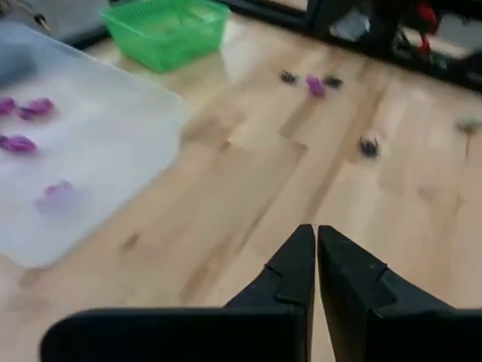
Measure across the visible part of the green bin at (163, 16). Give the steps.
Actual size ~ 15.7 cm
Edge pixels: (114, 41), (224, 25)
Size in pixels = sqrt((224 - 114)**2 + (41 - 25)**2) = 111 px
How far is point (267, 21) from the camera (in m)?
0.61
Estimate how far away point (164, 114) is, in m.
0.37
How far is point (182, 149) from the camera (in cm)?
36.0
